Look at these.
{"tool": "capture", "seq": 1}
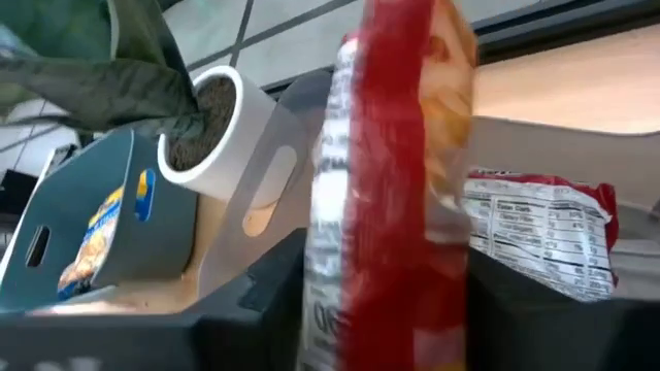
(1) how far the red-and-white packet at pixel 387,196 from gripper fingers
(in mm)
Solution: about 46 mm
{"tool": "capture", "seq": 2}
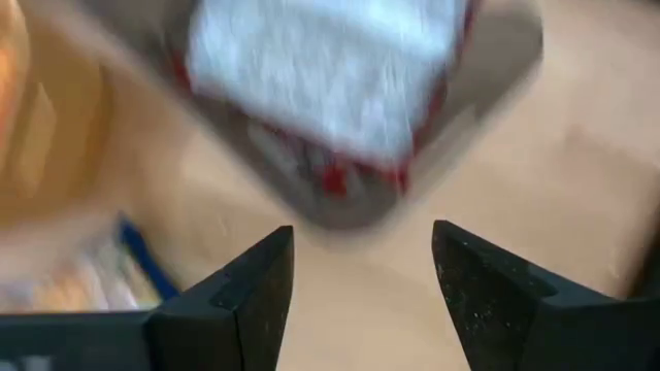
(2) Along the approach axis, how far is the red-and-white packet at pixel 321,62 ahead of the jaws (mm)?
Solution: about 101 mm
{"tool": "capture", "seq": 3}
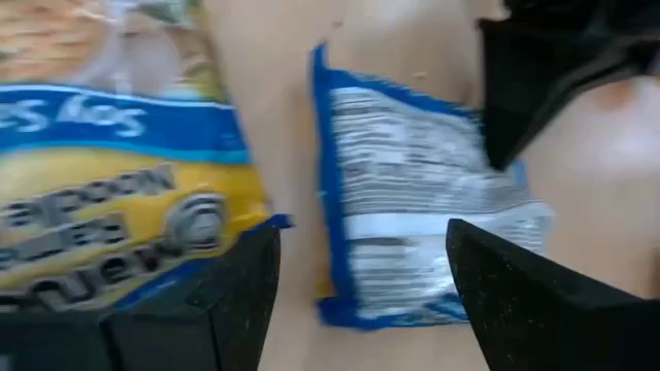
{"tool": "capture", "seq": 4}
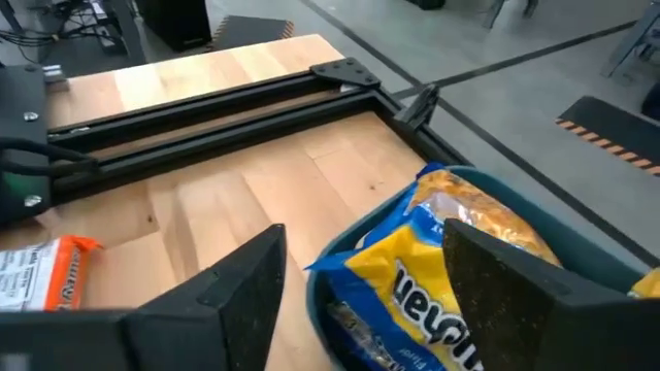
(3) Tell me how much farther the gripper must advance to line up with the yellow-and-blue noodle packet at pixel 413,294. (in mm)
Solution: about 17 mm
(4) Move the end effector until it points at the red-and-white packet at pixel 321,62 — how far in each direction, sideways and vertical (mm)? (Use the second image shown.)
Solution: 15 mm to the left, 54 mm up
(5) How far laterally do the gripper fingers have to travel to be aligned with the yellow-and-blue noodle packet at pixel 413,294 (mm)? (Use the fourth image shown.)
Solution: 24 mm to the right
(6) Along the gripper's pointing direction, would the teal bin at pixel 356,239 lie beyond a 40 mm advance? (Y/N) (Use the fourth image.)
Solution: Y
